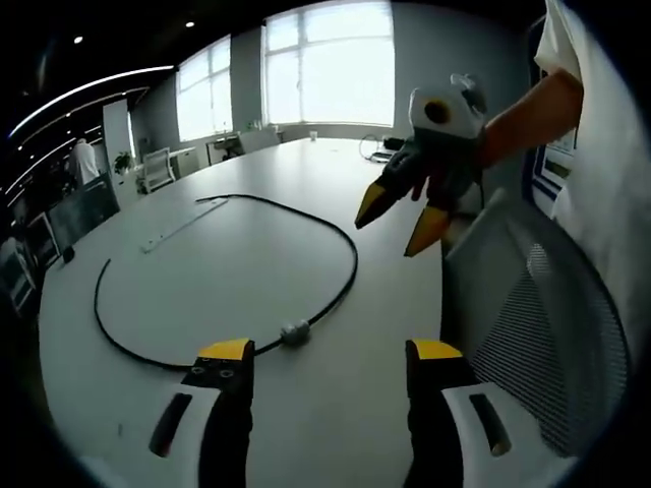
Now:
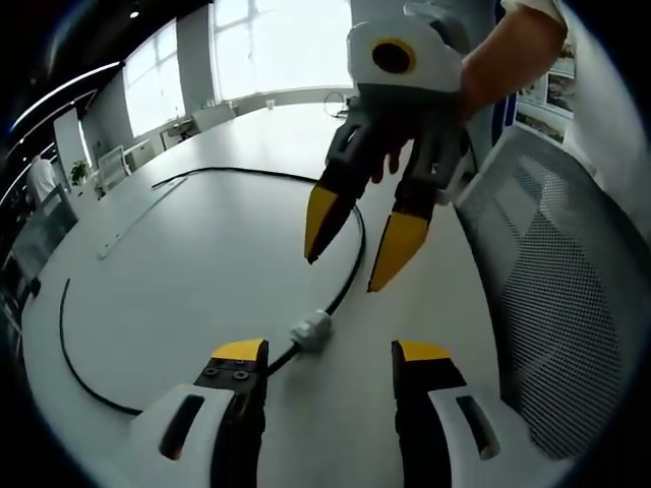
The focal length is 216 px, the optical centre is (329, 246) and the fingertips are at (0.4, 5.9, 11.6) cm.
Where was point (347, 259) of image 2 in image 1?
[338, 282]
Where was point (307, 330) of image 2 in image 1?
[291, 330]
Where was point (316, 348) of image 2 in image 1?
[295, 344]
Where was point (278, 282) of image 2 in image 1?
[283, 296]
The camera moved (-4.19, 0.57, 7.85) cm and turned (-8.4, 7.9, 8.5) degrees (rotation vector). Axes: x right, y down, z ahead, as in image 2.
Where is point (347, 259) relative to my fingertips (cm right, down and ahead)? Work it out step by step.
Same point in image 1: (338, 282)
Lens distortion: small
Corrected for the turn = (338, 282) rotated by (8.4, -7.9, -8.5) degrees = (311, 251)
Shift in x = 311 - 347 = -36 px
Pixels from centre = 311 - 329 = -18 px
Depth = (focal length · move right - pixels from centre · move ahead) / shift = (216 · (-4.19) - (-18) · 7.85) / (-36) = (-905.04 - (-141.3)) / (-36) = -763.74 / (-36) = 21.2 cm
Right of the camera = (x - centre x) · depth / focal length = (347 - 329) · 21.2 / 216 = 1.8 cm
Down from the camera = (y - centre y) · depth / focal length = (259 - 246) · 21.2 / 216 = 1.3 cm
Offset = (right, down, depth) - fingertips = (1.8, 1.3, 21.2) - (0.4, 5.9, 11.6) = (1.4, -4.6, 9.6) cm
Between the fingers? no
